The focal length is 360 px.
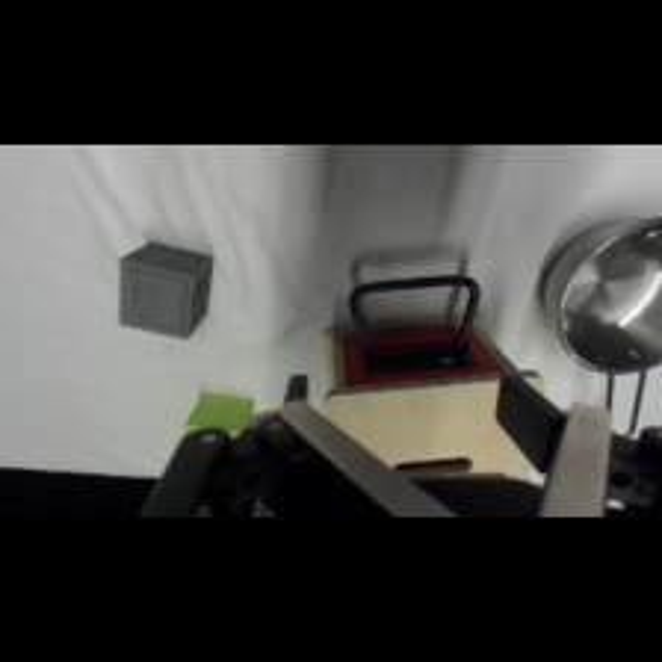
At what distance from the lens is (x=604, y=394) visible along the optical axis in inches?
15.41

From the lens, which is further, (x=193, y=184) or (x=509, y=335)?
(x=509, y=335)

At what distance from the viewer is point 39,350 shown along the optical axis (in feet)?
1.163

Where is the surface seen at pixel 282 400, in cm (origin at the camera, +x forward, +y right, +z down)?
(38.6, -5.4, 7.0)

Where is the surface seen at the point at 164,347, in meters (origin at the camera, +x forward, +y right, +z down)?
(0.356, -0.167, 0.012)

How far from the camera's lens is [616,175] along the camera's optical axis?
294 millimetres

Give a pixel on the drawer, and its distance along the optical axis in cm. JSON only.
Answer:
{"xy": [412, 353], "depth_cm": 29.9}

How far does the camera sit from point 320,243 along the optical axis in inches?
12.39

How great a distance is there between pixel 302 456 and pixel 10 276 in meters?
0.371

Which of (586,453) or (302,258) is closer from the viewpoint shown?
(586,453)

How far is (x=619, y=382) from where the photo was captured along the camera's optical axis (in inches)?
15.05

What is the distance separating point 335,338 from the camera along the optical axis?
1.121 feet

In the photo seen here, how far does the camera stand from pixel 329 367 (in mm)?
338

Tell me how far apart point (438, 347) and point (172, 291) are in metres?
0.220

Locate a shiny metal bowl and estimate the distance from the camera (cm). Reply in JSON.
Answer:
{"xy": [613, 297], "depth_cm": 33.6}

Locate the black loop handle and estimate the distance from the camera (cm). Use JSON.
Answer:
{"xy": [412, 308], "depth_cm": 34.4}

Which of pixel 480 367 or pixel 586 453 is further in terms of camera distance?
pixel 480 367

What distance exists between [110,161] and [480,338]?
13.40 inches

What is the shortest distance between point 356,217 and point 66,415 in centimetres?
37.3

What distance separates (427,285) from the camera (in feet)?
0.933
